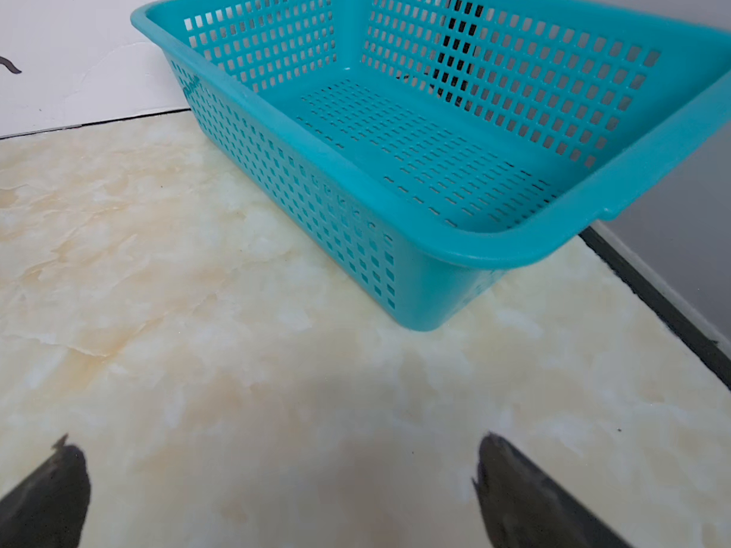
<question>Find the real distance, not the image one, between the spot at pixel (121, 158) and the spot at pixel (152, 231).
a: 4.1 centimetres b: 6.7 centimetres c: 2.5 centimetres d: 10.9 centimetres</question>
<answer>d</answer>
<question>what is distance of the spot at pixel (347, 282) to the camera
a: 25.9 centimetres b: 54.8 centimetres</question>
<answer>a</answer>
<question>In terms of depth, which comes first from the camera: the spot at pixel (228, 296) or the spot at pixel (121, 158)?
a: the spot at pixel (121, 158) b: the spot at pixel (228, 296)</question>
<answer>b</answer>
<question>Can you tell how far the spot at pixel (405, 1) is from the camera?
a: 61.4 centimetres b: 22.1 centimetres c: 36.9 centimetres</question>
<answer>c</answer>
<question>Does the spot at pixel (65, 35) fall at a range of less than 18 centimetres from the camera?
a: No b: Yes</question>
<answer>a</answer>
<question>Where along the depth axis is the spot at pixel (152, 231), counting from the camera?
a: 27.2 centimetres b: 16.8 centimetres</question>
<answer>a</answer>
